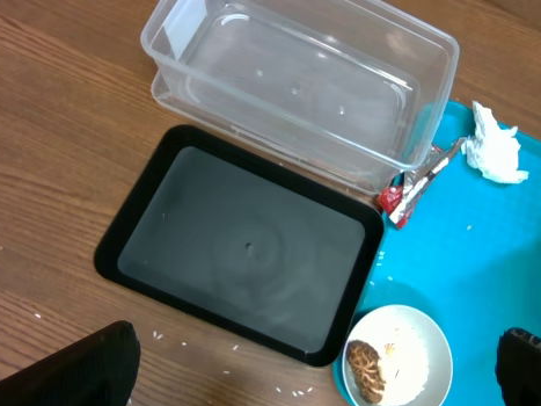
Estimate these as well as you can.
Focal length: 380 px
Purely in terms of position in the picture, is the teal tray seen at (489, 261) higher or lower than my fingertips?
Higher
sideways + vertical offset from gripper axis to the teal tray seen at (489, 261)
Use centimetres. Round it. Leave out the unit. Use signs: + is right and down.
[22, 20]
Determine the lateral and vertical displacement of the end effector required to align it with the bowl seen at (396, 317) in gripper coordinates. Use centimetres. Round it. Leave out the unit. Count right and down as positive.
[9, 23]
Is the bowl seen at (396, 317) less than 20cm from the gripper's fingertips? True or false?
False
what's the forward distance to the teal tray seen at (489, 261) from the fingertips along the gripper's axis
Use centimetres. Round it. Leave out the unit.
34
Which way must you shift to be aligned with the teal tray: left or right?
right
